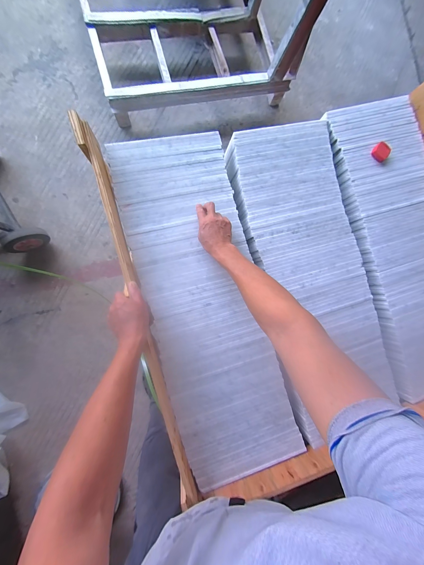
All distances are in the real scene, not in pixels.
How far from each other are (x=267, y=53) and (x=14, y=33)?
5.088 ft

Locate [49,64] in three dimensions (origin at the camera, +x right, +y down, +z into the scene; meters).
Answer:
(-0.982, -1.316, 1.247)

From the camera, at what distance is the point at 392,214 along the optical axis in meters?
0.67

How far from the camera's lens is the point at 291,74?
4.231 ft

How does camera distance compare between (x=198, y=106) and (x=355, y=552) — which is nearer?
(x=355, y=552)

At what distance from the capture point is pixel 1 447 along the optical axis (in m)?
1.09

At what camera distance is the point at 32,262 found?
3.788 ft

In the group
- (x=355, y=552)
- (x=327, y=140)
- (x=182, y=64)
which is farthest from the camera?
(x=182, y=64)

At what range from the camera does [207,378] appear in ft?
1.79

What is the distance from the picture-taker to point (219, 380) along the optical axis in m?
0.55

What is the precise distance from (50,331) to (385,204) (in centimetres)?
167.5

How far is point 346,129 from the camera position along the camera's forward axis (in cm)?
65.4

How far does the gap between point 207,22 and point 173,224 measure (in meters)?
1.58

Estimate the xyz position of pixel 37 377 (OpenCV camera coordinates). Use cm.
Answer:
(-101.2, 55.2, 119.6)

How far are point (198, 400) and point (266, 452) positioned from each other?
0.24 meters

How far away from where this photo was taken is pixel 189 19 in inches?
48.87

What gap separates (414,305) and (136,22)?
1967mm

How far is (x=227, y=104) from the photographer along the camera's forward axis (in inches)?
54.74

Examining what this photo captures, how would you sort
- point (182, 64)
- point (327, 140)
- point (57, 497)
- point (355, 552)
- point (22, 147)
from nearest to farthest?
point (355, 552) < point (57, 497) < point (327, 140) < point (22, 147) < point (182, 64)

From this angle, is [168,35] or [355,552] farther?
[168,35]

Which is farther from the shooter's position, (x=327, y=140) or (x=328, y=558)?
(x=327, y=140)

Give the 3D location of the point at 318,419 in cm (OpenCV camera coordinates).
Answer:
(12.8, 16.5, 24.8)

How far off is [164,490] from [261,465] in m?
0.27
